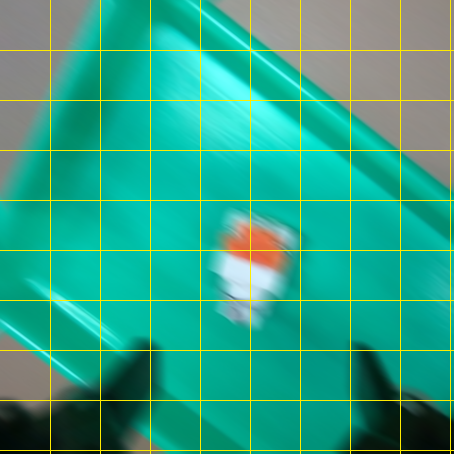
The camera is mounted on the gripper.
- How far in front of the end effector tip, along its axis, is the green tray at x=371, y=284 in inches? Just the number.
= 2.7
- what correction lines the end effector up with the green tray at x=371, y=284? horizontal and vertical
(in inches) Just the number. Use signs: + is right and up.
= (2.7, 0.9)
